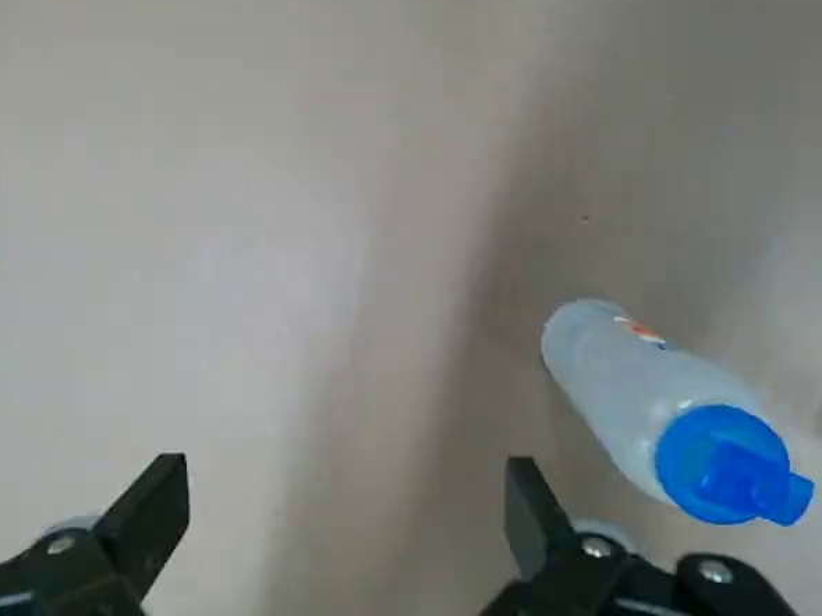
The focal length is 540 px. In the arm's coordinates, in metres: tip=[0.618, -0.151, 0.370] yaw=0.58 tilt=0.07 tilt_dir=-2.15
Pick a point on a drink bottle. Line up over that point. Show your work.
Drink bottle: pixel (636, 400)
Going straight down, the gripper lands at: (399, 283)
Offset right in the image ≈ 0.150 m
Offset up in the image ≈ -0.045 m
Image right, in the arm's axes = (cos(yaw), sin(yaw)) = (cos(0.58), sin(0.58)) = (0.836, 0.548)
Image up, in the arm's axes = (-sin(yaw), cos(yaw)) = (-0.548, 0.836)
Move = offset right × image right + offset up × image up = 0.150 × (0.836, 0.548) + (-0.045) × (-0.548, 0.836) = (0.150, 0.045) m
New position = tip + move = (0.618, -0.151) + (0.150, 0.045) = (0.768, -0.106) m
Distance to move = √(0.150² + 0.045²) = 0.157 m
Lined up to begin with (within 0.02 m)? 0.157 ≥ 0.02, so no
